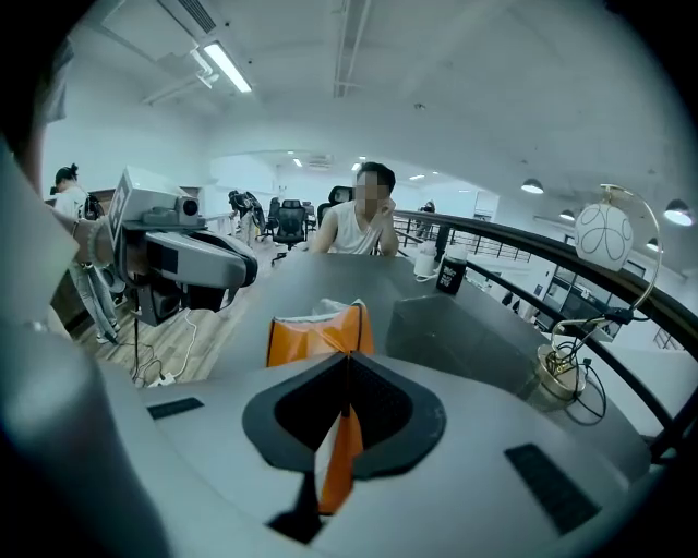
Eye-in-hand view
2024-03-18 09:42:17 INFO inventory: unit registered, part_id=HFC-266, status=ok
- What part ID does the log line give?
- HFC-266
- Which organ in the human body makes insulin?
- The pancreas
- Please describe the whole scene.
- A gripper holds an orange and white packet over a grey table, with a lamp and cups near the railing on the right. A man in a white sleeveless top sits at the far end, and another robot arm reaches in from the left. Behind them are office chairs and another person standing on the left.
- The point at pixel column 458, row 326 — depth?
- 14.0 inches.
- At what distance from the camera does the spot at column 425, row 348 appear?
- 11.4 inches.
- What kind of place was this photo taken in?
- It looks like an open office with white walls, desk chairs and a railing beside the table.
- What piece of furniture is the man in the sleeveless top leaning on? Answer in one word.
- Table
